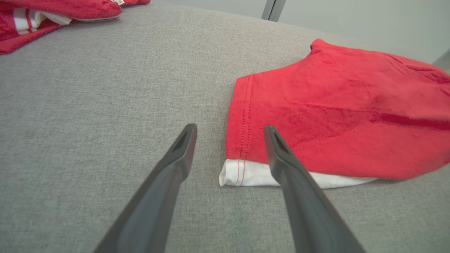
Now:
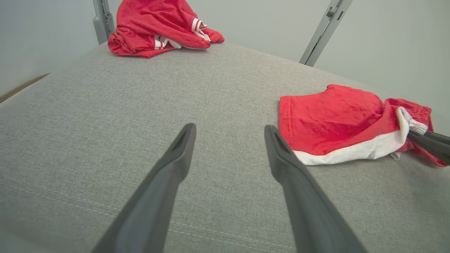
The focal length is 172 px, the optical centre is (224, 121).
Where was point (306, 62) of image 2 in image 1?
[269, 17]
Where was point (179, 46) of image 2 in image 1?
[66, 20]
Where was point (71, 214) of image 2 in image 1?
out of view
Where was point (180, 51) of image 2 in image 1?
[72, 28]
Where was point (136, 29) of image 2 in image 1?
out of view
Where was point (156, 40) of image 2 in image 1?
[17, 19]
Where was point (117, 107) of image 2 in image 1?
out of view
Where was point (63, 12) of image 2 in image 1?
out of view
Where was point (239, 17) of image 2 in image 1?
out of view
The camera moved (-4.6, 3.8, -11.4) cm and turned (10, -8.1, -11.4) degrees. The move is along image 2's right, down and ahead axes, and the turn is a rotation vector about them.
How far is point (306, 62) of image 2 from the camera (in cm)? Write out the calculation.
Same point in image 1: (269, 17)
Lens distortion: small
With the camera's turn undone = (269, 17) rotated by (-10, 8.1, 11.4) degrees = (308, 63)
Shift in x = 308 − 306 = 2 px, too small to triangulate
Depth by eye ≈ 84.5 cm
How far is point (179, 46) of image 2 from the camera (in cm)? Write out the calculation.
Same point in image 1: (66, 20)
Lens distortion: too large to triangulate
Depth by eye ≈ 36.5 cm
